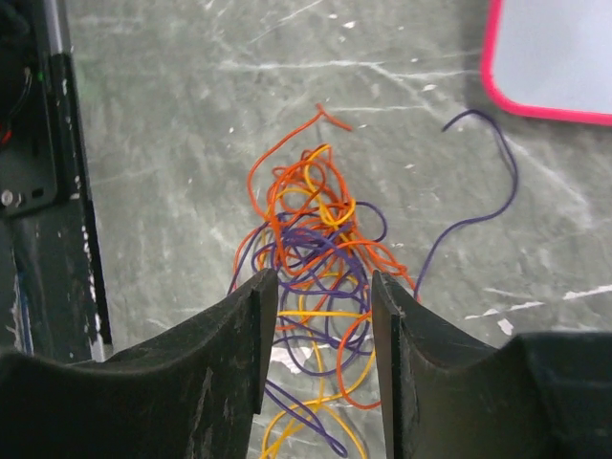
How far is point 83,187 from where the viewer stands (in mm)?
319

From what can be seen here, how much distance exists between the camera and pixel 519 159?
223 millimetres

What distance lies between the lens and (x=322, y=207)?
9.33 inches

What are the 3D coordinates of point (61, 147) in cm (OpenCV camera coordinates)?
(-18.1, -6.1, 32.2)

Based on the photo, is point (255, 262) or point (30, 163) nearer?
point (255, 262)

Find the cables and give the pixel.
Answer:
(310, 234)

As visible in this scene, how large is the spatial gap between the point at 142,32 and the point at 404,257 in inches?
9.87

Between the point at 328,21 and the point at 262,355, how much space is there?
0.226m

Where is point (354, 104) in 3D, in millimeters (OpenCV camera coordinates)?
(30, -78, 257)

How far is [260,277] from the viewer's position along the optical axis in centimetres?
13.7

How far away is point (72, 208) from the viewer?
0.316m

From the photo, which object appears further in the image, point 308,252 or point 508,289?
point 308,252

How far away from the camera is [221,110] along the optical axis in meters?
0.286

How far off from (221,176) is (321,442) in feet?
0.585

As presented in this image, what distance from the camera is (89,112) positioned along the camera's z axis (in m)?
0.322

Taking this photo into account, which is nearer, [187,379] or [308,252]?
[187,379]

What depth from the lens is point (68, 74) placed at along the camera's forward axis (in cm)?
33.1

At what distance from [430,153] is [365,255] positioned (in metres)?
0.072
